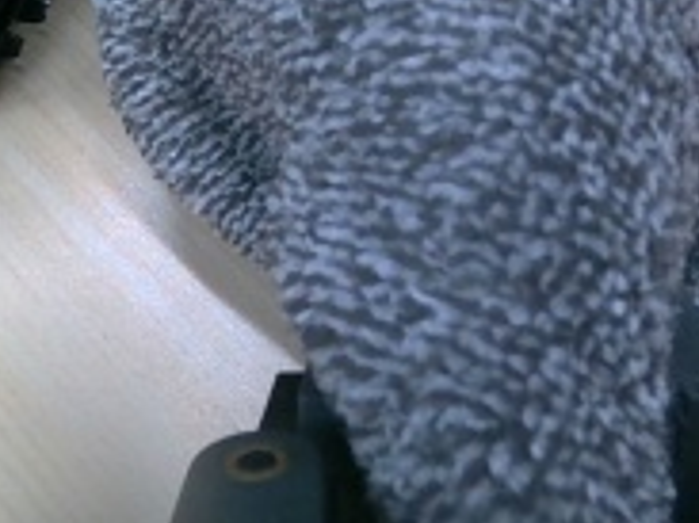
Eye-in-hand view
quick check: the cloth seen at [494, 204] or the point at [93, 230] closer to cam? the cloth seen at [494, 204]
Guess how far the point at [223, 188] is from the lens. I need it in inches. 4.0 inches
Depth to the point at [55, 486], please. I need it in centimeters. 12.1 centimeters
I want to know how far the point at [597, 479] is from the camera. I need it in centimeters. 6.8 centimeters
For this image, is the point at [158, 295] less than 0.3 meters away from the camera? yes
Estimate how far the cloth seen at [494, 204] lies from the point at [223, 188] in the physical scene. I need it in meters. 0.041 meters
